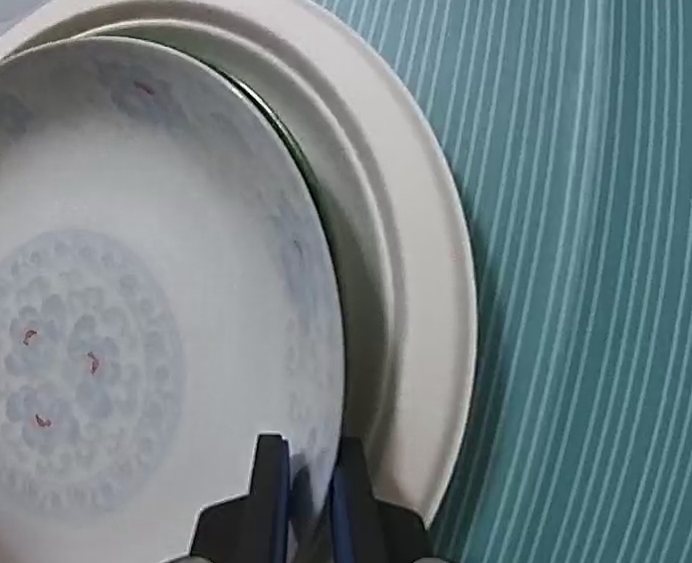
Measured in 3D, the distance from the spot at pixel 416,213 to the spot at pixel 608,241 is 49 millimeters.
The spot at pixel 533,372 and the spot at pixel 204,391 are 78 millimeters apart.
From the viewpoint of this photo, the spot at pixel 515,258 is 144 millimeters away.
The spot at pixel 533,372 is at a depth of 139 millimeters.
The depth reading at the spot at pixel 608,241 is 138 millimeters.
